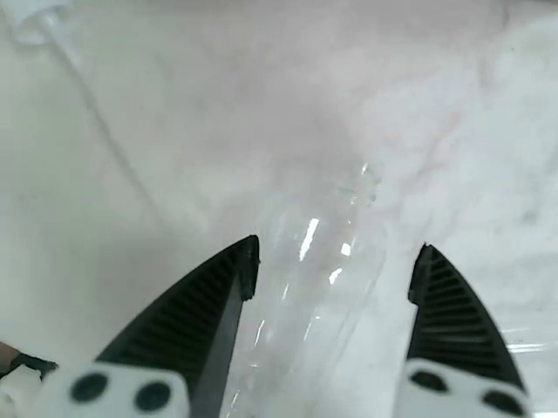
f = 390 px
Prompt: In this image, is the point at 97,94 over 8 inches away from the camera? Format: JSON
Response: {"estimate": false}

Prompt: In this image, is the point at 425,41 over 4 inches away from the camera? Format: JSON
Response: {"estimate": true}

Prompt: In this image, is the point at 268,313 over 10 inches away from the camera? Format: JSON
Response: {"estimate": false}

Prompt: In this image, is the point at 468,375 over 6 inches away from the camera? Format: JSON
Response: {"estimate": false}

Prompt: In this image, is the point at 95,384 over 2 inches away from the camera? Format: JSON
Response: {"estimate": true}

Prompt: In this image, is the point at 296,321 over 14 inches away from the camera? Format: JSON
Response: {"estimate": false}

